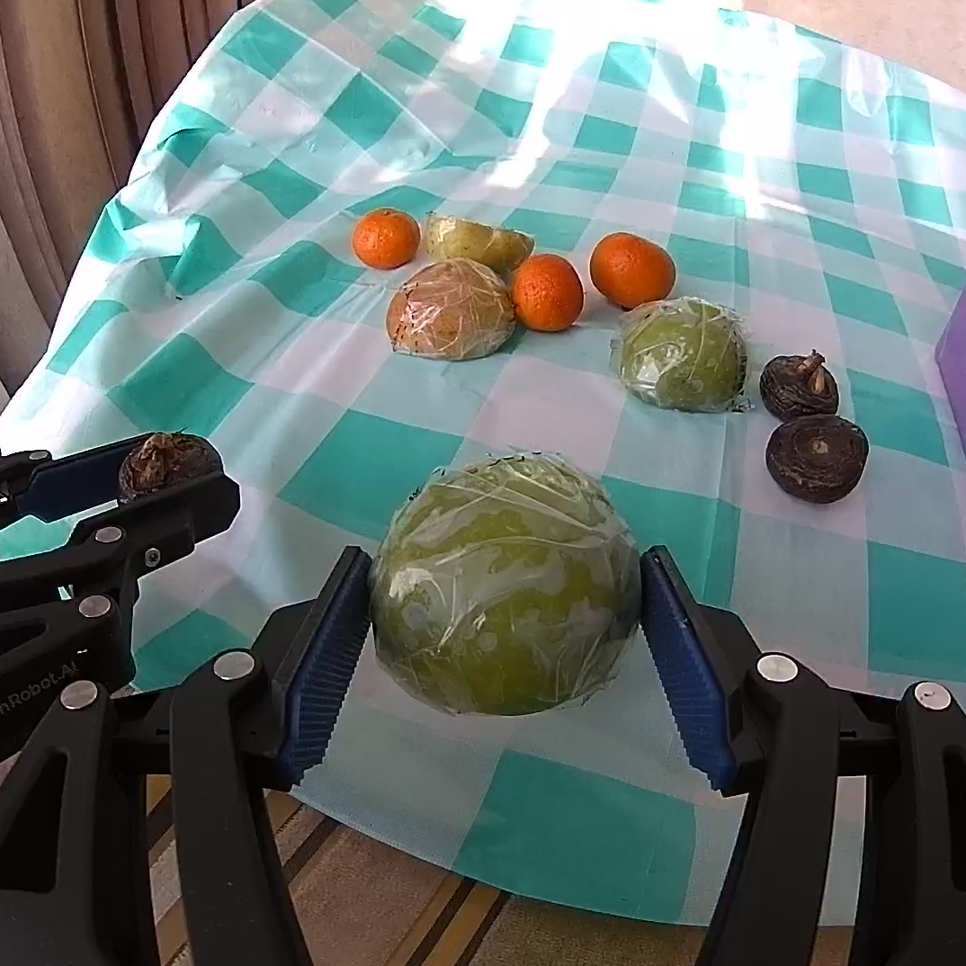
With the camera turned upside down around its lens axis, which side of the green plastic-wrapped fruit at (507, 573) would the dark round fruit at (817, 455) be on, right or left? left
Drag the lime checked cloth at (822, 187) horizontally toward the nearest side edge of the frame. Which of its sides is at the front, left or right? right
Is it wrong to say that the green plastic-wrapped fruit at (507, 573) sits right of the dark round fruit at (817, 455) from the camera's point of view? yes
